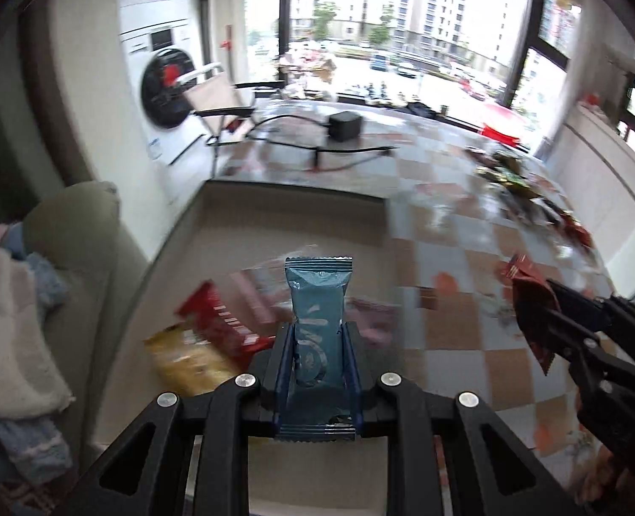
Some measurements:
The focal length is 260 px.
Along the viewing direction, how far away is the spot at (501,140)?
I'd say 129.1 cm.

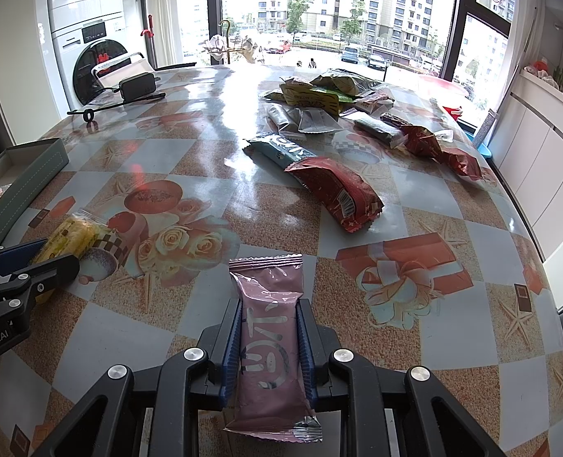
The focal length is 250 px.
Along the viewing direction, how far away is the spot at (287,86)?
I'd say 25.9 cm.

